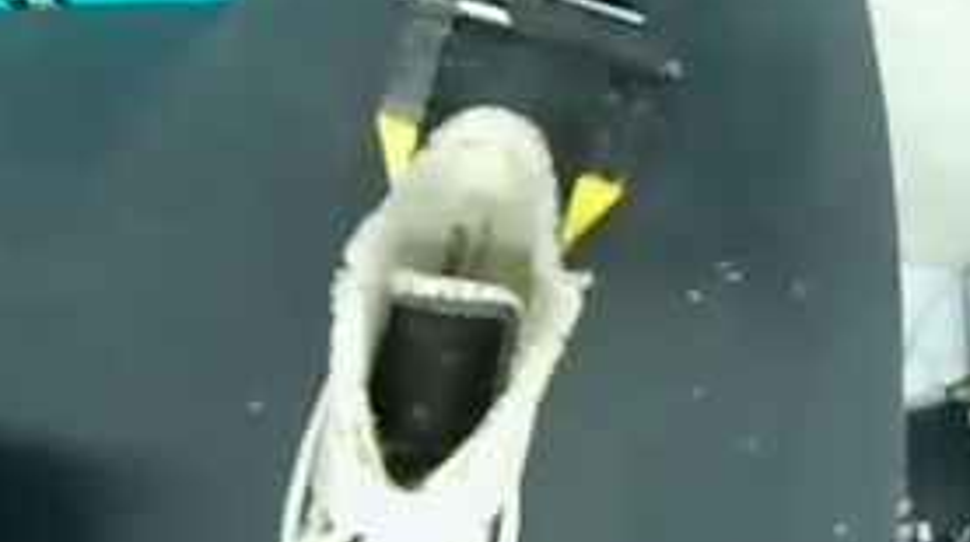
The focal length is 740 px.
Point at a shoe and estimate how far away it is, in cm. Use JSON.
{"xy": [453, 291], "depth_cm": 26.3}
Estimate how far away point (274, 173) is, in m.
0.378
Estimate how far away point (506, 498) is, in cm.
28.2
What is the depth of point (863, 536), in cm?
32.4
